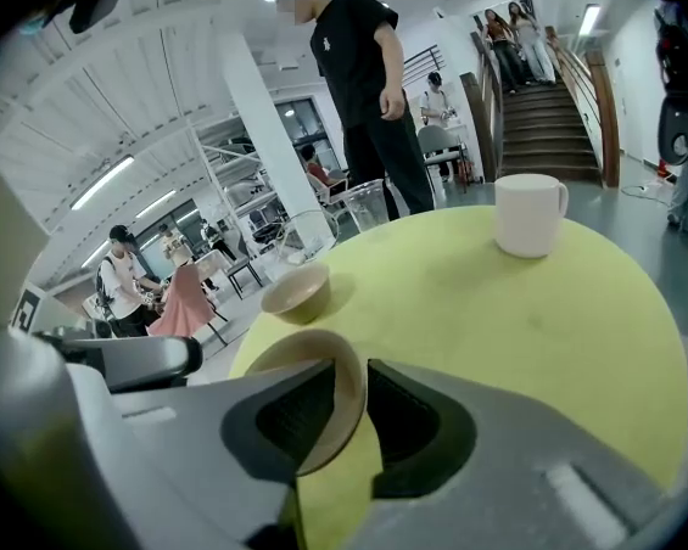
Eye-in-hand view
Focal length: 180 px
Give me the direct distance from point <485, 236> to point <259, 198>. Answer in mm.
Around 1844 mm.

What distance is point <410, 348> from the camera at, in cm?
16.4 cm from the camera.

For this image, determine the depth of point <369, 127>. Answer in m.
Maybe 0.694 m.

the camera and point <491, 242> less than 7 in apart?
no

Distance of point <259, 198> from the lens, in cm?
Looks like 161.6 cm.

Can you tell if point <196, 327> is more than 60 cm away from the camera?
yes

